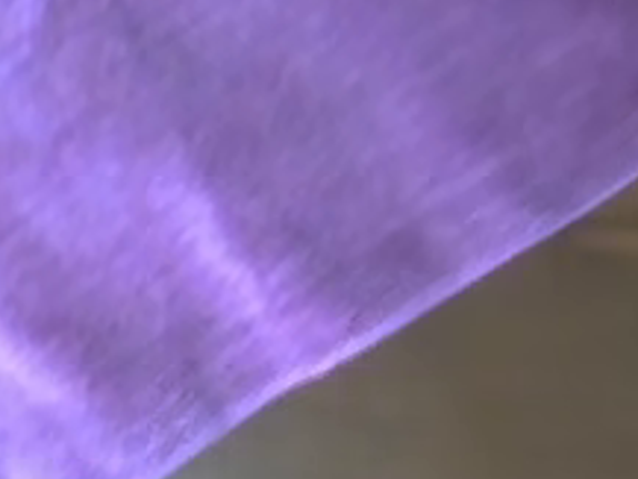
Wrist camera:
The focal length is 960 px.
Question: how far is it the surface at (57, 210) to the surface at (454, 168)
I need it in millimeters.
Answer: 118 millimeters

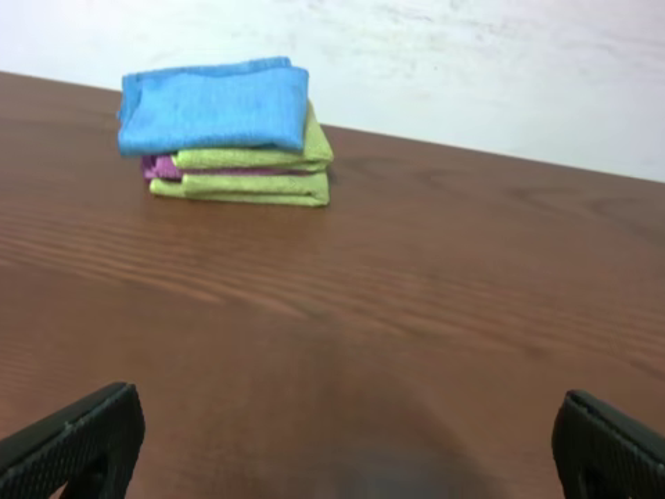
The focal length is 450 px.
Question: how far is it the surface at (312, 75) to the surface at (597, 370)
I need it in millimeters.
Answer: 481 millimeters

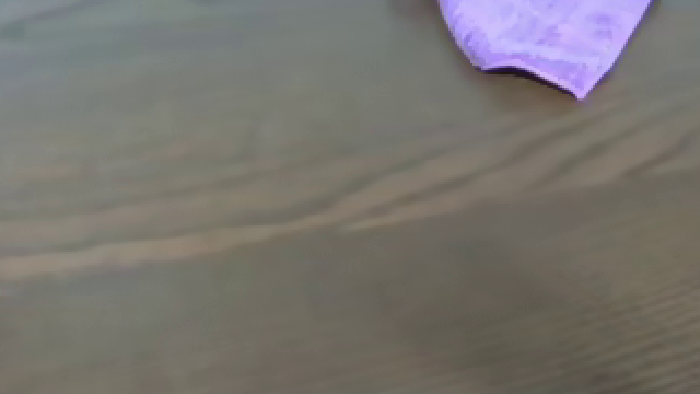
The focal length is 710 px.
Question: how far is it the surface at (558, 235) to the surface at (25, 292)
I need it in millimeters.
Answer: 236 millimeters

